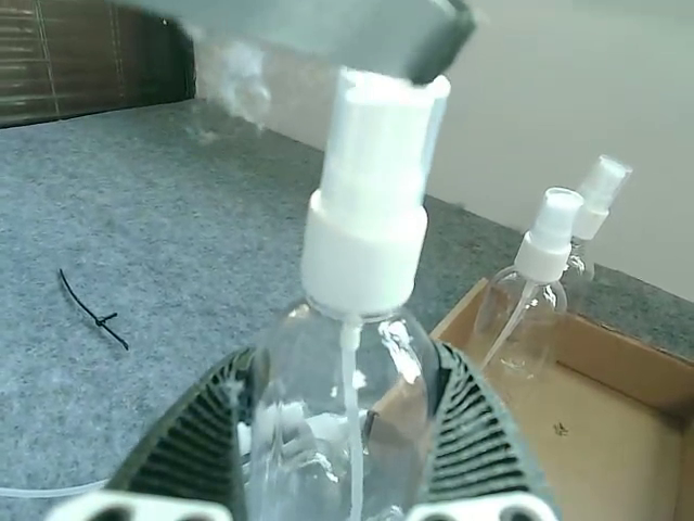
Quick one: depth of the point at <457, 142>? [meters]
0.494 meters, roughly.
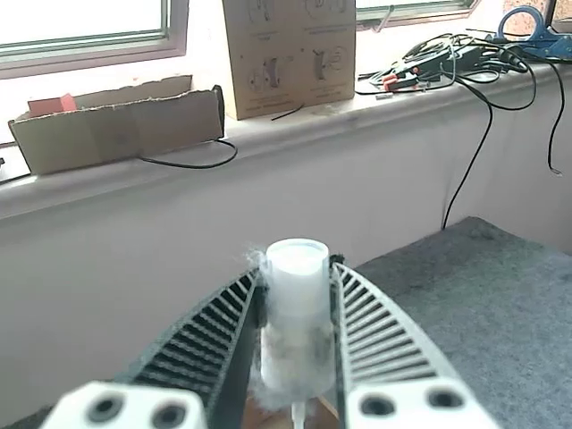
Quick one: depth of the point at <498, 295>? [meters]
0.570 meters, roughly.
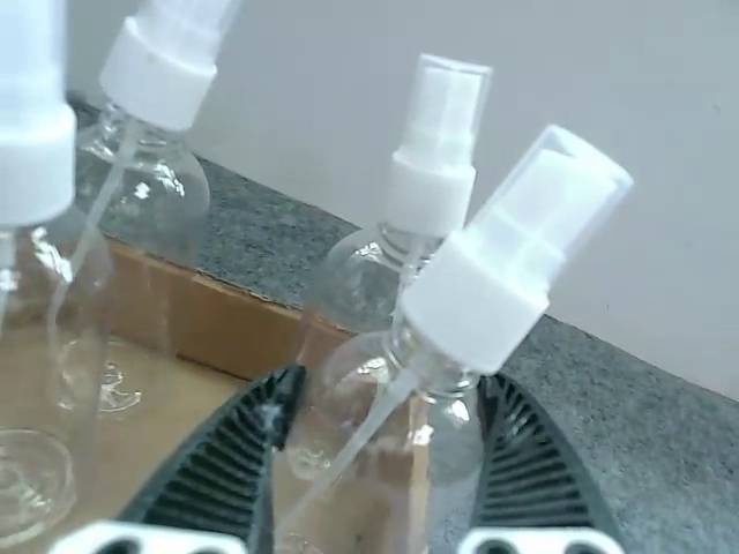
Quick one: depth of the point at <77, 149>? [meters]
0.135 meters, roughly.
